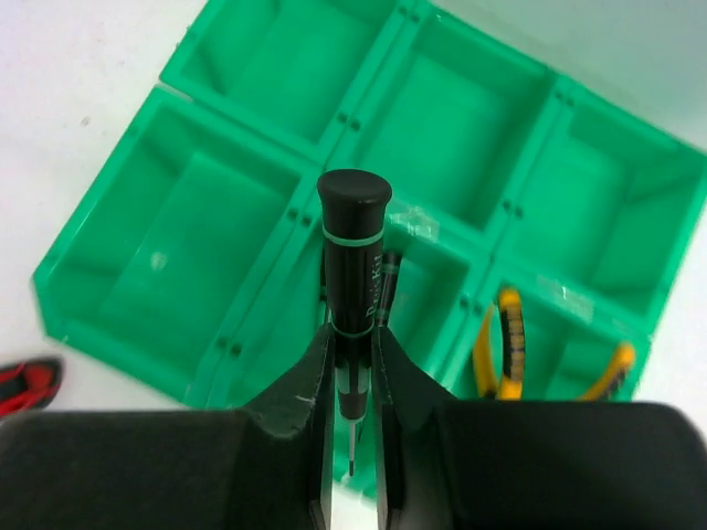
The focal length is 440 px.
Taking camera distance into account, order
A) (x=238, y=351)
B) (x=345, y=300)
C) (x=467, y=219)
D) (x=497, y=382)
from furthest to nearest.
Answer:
(x=467, y=219) → (x=497, y=382) → (x=238, y=351) → (x=345, y=300)

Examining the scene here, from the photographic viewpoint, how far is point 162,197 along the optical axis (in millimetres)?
328

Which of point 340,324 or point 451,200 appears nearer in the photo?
point 340,324

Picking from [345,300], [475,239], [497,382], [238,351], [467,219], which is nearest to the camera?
[345,300]

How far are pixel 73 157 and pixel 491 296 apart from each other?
33.7cm

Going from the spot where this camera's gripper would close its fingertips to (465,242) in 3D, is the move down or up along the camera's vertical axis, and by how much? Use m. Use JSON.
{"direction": "up", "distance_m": 0.040}

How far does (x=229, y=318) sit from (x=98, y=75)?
0.251m

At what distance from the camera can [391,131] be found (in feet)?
1.171

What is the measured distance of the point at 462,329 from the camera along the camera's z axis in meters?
0.276

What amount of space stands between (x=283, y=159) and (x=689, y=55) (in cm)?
30.0

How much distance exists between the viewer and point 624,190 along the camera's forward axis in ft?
1.212

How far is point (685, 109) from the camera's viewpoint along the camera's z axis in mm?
348

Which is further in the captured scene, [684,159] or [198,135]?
[684,159]

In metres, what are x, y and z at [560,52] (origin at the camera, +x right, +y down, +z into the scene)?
(0.168, -0.179, 0.357)

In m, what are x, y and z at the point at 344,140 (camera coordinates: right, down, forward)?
(-0.010, -0.084, 0.288)

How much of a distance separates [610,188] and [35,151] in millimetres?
474

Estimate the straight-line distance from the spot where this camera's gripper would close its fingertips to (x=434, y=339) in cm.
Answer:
14.4

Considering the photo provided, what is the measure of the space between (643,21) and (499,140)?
12.3 centimetres

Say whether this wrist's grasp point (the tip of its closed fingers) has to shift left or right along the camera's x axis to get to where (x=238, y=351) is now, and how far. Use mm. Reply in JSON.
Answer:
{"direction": "left", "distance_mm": 70}

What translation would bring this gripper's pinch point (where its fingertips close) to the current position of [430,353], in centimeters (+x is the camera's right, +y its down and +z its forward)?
(4.7, 3.1, 12.6)

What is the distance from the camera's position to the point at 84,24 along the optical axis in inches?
14.17

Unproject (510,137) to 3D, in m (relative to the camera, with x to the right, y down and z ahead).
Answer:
(0.124, -0.106, 0.352)

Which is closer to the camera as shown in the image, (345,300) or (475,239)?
(345,300)

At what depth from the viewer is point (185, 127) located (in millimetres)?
298

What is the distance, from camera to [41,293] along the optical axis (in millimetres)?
256

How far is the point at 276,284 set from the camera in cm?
26.8

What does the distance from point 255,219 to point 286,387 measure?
27.3 centimetres
